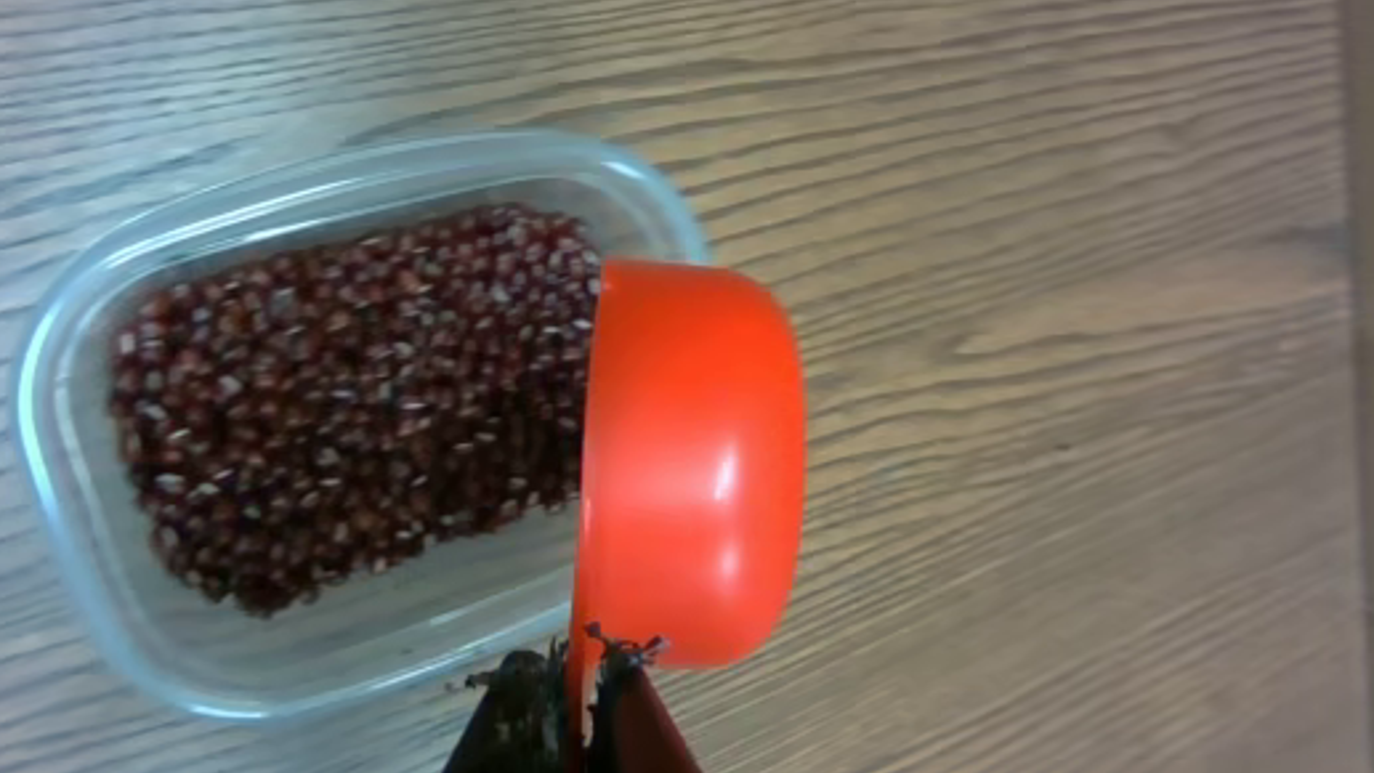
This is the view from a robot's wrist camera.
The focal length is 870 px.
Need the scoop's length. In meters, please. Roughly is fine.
Approximately 0.06 meters
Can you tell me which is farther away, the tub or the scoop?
The tub
